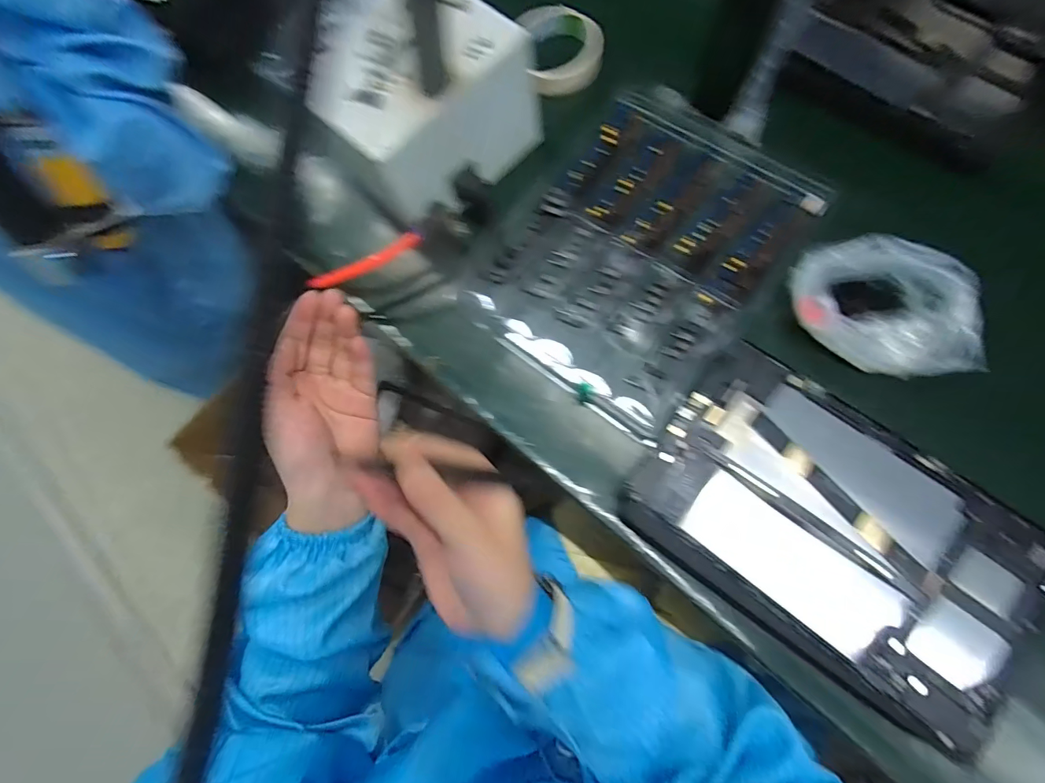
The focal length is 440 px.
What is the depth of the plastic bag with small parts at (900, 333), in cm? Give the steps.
Opposite edges: (790, 303), (980, 303)
Actual size ≈ 13.9 cm
Size in the image = 980 − 790 = 190 px
Depth = focal length × actual size ÷ size in the image = 440 × 13.9 ÷ 190 = 32.2 cm
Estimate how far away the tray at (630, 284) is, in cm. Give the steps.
Opposite edges: (730, 131), (548, 373)
Actual size ≈ 26.7 cm
Size in the image = √((730 − 548)² + (373 − 131)²) = 303 px
Depth = focal length × actual size ÷ size in the image = 440 × 26.7 ÷ 303 = 38.8 cm
